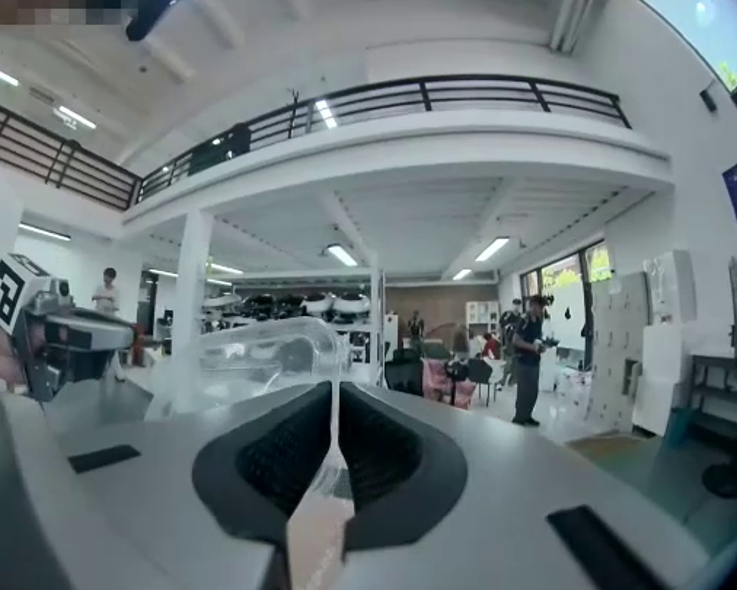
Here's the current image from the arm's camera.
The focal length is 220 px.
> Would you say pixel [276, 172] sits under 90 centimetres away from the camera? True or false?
False
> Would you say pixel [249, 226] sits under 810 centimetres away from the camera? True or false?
True
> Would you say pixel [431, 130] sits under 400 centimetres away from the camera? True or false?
True
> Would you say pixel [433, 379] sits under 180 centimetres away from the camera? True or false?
False
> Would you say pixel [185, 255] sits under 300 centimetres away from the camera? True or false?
True
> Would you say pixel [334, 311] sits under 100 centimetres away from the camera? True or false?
False
